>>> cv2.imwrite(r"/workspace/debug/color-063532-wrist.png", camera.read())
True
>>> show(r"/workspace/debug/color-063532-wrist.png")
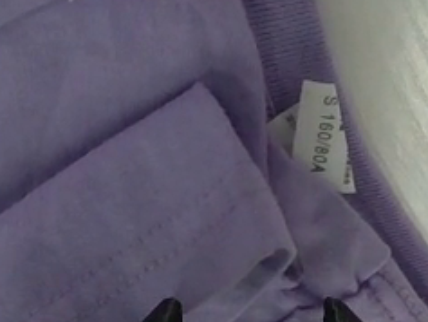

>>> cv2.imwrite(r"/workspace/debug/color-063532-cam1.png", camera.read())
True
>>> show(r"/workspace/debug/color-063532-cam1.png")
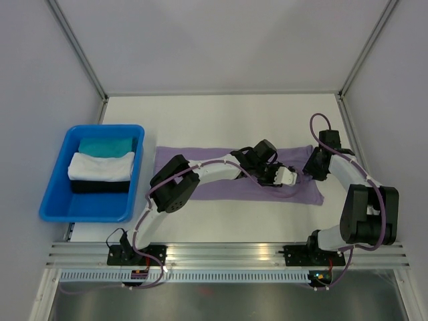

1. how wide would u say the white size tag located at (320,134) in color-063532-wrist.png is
1.2 centimetres
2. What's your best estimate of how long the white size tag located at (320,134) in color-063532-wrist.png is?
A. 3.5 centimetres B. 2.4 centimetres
B. 2.4 centimetres
